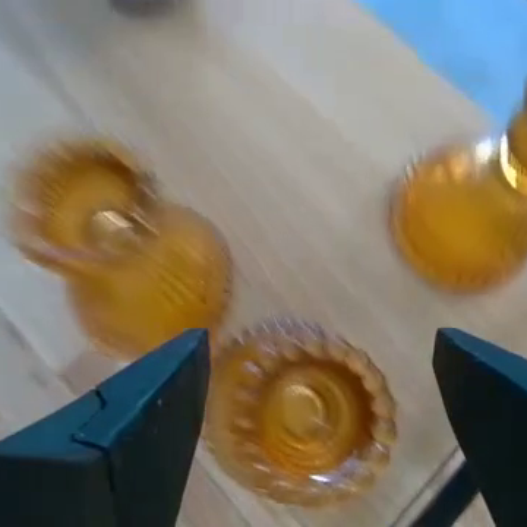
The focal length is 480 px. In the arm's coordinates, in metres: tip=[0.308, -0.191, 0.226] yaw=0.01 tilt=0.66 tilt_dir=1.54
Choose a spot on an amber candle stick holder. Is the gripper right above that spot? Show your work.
Amber candle stick holder: pixel (300, 431)
Going straight down, the gripper lands at: (308, 369)
Error right in the picture ~ -0.002 m
Error up in the picture ~ -0.022 m
Picture right, in the arm's axes = (cos(yaw), sin(yaw)) = (cos(0.01), sin(0.01)) = (1.000, 0.010)
Picture up, in the arm's axes = (-sin(yaw), cos(yaw)) = (-0.010, 1.000)
Move = error right * picture right + error up * picture up = -0.002 * (1.000, 0.010) + (-0.022) * (-0.010, 1.000) = (-0.002, -0.022) m
New position = tip + move = (0.308, -0.191) + (-0.002, -0.022) = (0.306, -0.213) m
Distance to move = sqrt((-0.002)**2 + (-0.022)**2) = 0.022 m
Lined up (within 0.02 m)? 0.022 >= 0.02, so no
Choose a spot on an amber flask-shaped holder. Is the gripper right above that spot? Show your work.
Amber flask-shaped holder: pixel (476, 195)
Going straight down, the gripper lands at: (308, 369)
Error right in the picture ~ 0.065 m
Error up in the picture ~ 0.064 m
Picture right, in the arm's axes = (cos(yaw), sin(yaw)) = (cos(0.01), sin(0.01)) = (1.000, 0.010)
Picture up, in the arm's axes = (-sin(yaw), cos(yaw)) = (-0.010, 1.000)
Move = error right * picture right + error up * picture up = 0.065 * (1.000, 0.010) + 0.064 * (-0.010, 1.000) = (0.064, 0.065) m
New position = tip + move = (0.308, -0.191) + (0.064, 0.065) = (0.372, -0.126) m
Distance to move = sqrt(0.064**2 + 0.065**2) = 0.091 m
Lined up (within 0.02 m)? 0.091 >= 0.02, so no
